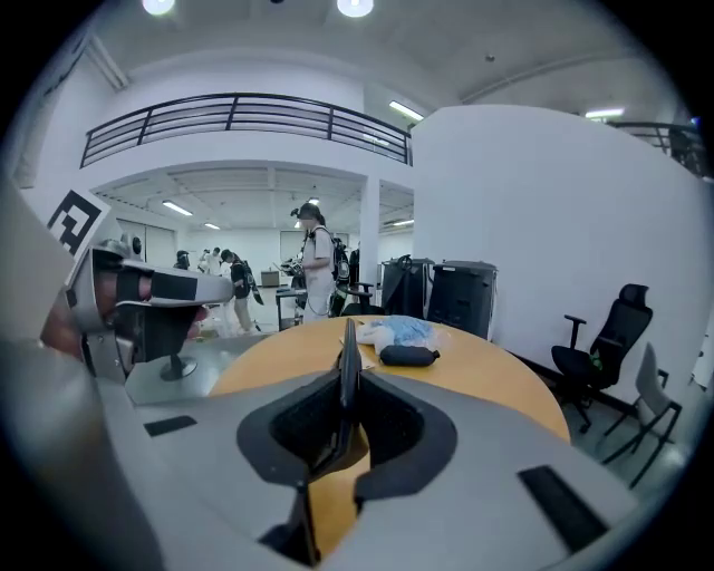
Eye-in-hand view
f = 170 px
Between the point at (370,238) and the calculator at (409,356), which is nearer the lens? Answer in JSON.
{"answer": "calculator at (409,356)"}

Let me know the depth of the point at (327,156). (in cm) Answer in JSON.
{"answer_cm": 202}

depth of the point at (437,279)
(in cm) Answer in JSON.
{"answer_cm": 163}

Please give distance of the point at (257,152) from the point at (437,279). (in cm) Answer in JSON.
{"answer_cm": 267}

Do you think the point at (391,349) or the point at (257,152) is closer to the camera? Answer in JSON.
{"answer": "point at (391,349)"}

